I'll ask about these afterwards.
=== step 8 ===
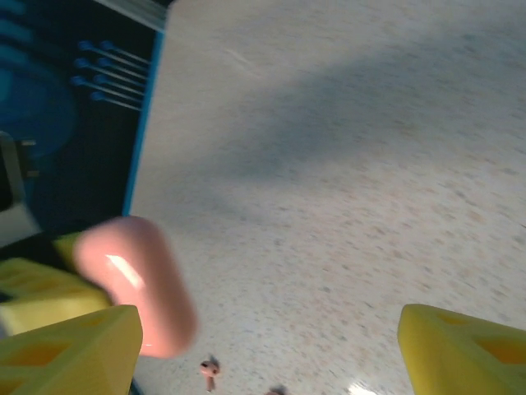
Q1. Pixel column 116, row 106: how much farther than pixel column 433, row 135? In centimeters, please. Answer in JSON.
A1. {"answer_cm": 48.5}

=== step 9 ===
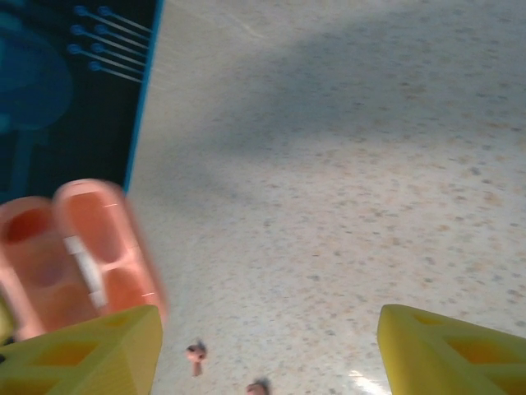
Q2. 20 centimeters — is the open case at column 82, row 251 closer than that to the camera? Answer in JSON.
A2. {"answer": true}

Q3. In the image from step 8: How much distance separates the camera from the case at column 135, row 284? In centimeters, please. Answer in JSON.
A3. {"answer_cm": 11.6}

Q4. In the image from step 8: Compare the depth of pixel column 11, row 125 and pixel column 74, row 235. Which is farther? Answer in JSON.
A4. {"answer": "pixel column 11, row 125"}

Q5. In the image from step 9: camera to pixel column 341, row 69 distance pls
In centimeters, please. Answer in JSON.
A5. {"answer_cm": 24.3}

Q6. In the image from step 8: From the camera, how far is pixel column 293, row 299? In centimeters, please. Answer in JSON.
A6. {"answer_cm": 29.0}

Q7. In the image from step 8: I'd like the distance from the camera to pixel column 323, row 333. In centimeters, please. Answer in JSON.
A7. {"answer_cm": 26.1}

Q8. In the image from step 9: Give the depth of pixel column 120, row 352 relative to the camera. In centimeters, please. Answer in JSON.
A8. {"answer_cm": 6.9}

